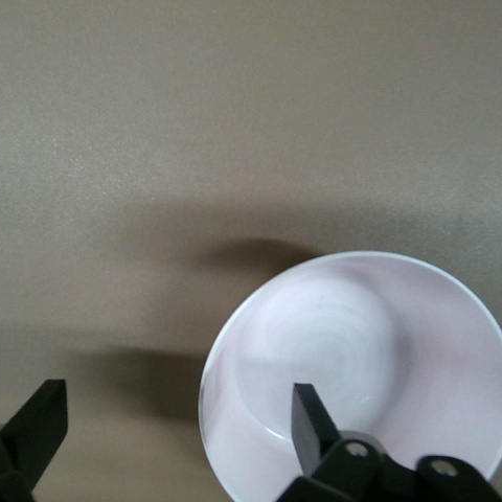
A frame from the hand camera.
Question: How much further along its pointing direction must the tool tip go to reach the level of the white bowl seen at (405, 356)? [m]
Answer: 0.028 metres

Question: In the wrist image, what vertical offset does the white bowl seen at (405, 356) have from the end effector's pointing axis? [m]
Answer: 0.012 metres up

